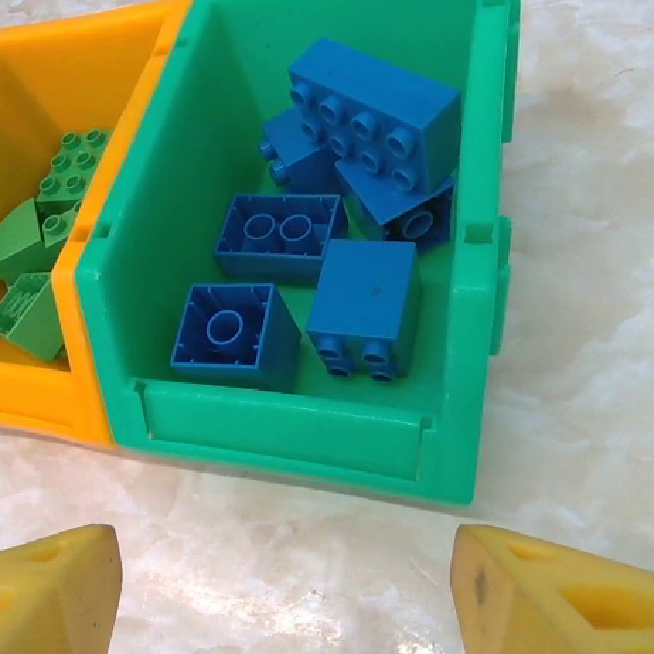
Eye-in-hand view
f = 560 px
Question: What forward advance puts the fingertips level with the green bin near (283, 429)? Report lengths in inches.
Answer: 2.8

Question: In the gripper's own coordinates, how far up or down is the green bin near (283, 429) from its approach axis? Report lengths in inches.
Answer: 0.9 down

